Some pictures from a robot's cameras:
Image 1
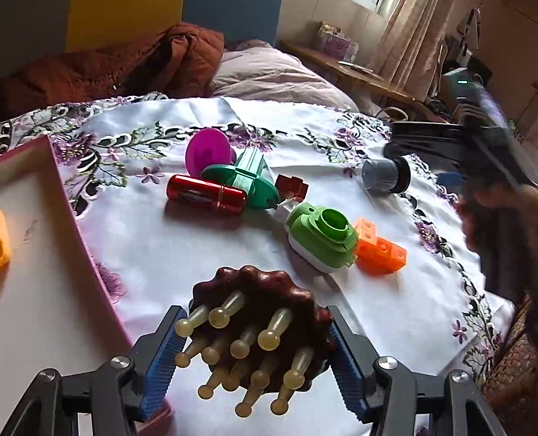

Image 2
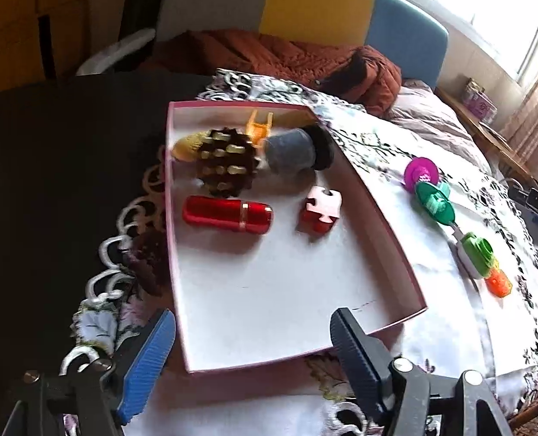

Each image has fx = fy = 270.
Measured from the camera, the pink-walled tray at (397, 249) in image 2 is 22.1 centimeters away.
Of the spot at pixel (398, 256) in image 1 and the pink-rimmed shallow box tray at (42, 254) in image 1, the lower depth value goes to the pink-rimmed shallow box tray at (42, 254) in image 1.
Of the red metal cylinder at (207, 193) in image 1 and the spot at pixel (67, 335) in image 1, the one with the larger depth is the red metal cylinder at (207, 193) in image 1.
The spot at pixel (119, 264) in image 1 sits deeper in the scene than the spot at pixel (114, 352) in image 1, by 4.6 centimeters.
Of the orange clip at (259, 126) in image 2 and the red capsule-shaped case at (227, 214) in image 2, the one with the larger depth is the orange clip.
